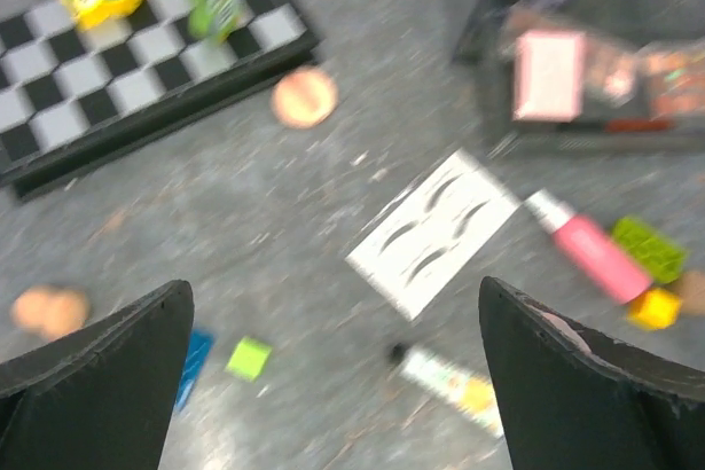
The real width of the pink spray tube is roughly 3.6 cm.
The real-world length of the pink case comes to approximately 8.1 cm.
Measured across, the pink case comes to 5.7 cm.
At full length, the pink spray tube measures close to 12.5 cm.
